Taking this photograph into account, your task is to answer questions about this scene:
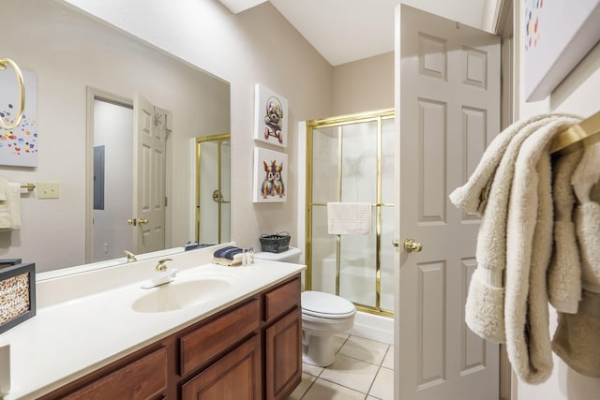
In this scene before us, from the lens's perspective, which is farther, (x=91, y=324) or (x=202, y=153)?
(x=202, y=153)

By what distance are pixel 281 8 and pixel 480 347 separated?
280 cm

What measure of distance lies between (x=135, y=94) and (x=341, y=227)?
1.82 m

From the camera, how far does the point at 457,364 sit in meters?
1.44

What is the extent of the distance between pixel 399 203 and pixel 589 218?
1.02 meters

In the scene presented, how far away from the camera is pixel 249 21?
200 centimetres

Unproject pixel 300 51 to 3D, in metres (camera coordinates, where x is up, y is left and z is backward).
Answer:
(1.44, 0.00, -2.62)

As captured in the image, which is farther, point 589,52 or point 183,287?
point 183,287

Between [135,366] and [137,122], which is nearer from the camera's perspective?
[135,366]

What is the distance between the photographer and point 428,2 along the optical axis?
6.81ft

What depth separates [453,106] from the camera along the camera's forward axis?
1.42 meters

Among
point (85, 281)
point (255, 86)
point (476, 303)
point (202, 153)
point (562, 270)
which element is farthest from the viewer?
point (255, 86)

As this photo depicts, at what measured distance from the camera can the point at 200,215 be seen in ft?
5.48

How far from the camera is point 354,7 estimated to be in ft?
7.24

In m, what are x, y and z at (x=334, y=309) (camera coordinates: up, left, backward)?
(-0.75, -0.23, -1.85)

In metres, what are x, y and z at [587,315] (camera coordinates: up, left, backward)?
(-0.16, -0.40, -0.37)

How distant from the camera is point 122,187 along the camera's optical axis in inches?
49.8

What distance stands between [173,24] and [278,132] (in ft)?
3.33

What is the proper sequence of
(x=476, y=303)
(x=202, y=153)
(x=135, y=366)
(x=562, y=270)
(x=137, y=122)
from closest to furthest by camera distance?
1. (x=562, y=270)
2. (x=476, y=303)
3. (x=135, y=366)
4. (x=137, y=122)
5. (x=202, y=153)

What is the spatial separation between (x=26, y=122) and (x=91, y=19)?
518 millimetres

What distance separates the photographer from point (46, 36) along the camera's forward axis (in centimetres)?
101

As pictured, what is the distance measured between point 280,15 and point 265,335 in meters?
2.48

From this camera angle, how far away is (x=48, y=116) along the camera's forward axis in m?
1.02
